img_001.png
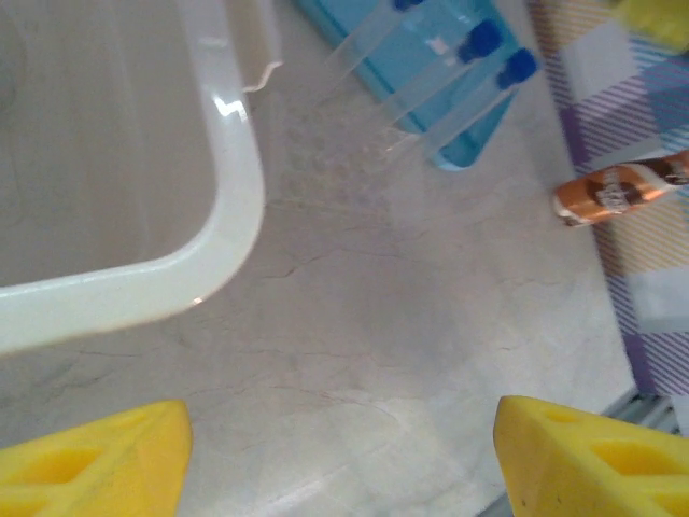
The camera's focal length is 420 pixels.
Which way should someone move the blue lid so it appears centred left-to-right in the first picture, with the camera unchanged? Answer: left
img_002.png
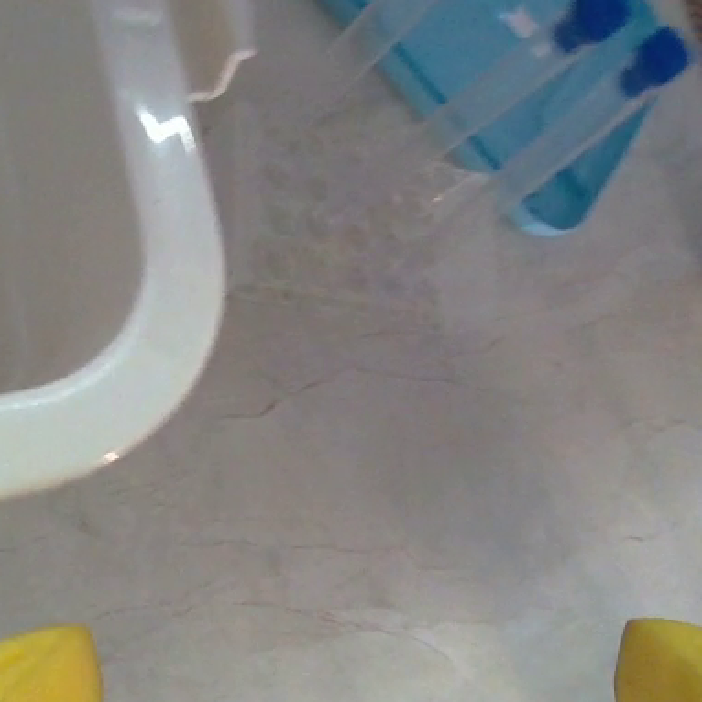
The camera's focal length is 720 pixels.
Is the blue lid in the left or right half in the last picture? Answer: right
